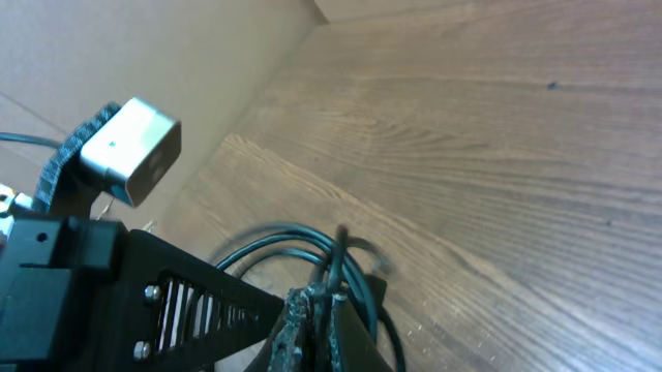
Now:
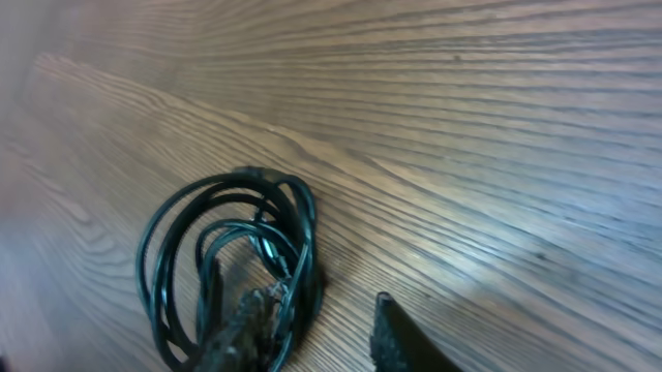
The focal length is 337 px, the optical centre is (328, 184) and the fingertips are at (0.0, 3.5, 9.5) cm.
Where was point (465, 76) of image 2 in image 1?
[616, 239]
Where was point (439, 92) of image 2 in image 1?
[591, 245]
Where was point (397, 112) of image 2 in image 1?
[552, 252]
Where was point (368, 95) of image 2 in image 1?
[526, 233]
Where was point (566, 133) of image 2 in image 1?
out of view
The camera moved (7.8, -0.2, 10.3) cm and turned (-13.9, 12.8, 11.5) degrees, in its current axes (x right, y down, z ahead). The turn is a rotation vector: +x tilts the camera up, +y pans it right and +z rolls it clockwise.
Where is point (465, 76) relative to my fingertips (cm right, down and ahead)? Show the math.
Match in image 1: (616, 239)
Lens distortion: small, but the point shifts too little to triangulate reliably
Estimated depth ≈ 19.2 cm
Right of the camera = (x − centre x) × depth ÷ focal length = (465 − 328) × 19.2 ÷ 337 = 7.8 cm
Down from the camera = (y − centre y) × depth ÷ focal length = (76 − 184) × 19.2 ÷ 337 = -6.2 cm
Offset = (right, down, depth) − fingertips = (7.8, -6.2, 19.2) − (0.0, 3.5, 9.5) = (7.8, -9.7, 9.7) cm
Between the fingers? no
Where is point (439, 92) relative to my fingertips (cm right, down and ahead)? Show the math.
Match in image 1: (591, 245)
Lens distortion: too large to triangulate
Estimated depth ≈ 19.8 cm
Right of the camera = (x − centre x) × depth ÷ focal length = (439 − 328) × 19.8 ÷ 337 = 6.5 cm
Down from the camera = (y − centre y) × depth ÷ focal length = (92 − 184) × 19.8 ÷ 337 = -5.4 cm
Offset = (right, down, depth) − fingertips = (6.5, -5.4, 19.8) − (0.0, 3.5, 9.5) = (6.5, -8.9, 10.3) cm
Between the fingers? no
